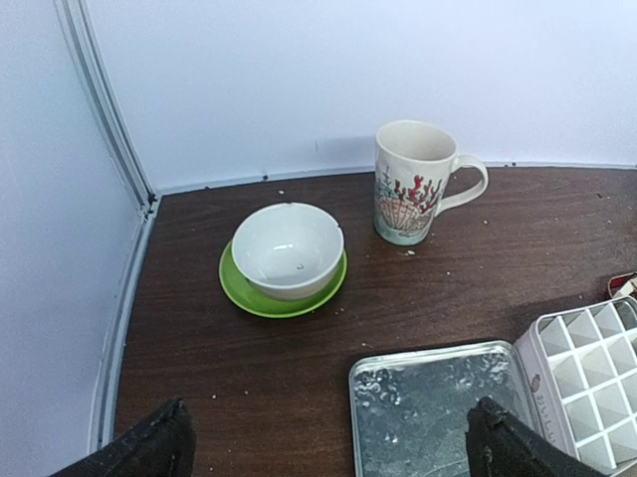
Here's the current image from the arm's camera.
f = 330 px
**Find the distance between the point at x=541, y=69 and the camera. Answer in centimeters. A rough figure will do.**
44

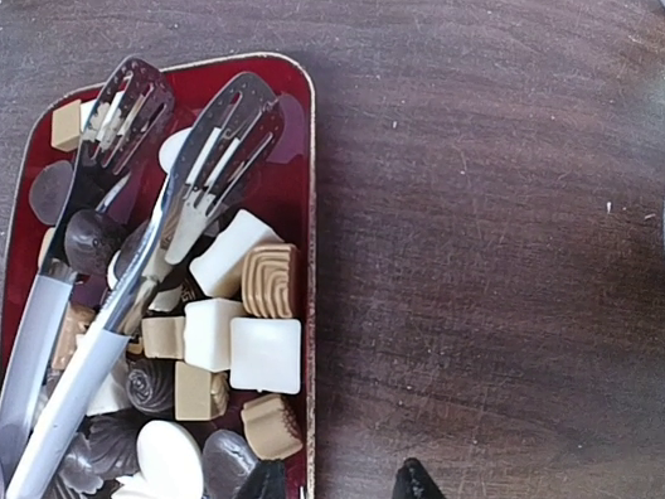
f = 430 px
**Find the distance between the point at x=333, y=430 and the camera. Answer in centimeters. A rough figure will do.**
16

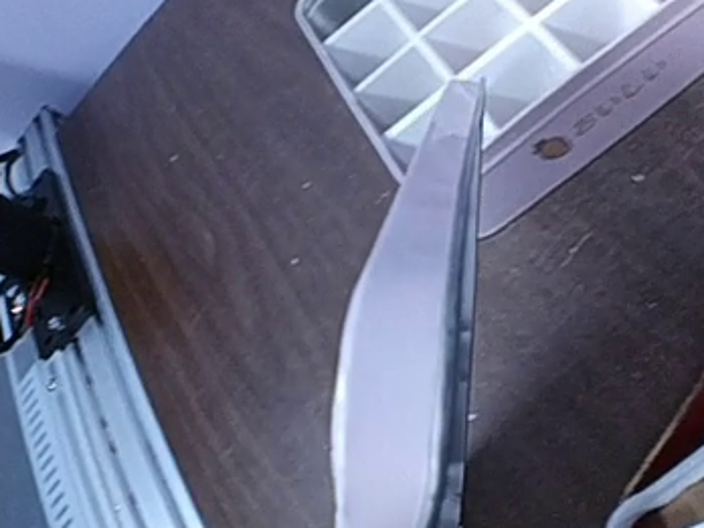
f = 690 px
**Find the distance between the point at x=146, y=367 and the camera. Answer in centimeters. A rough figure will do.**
43

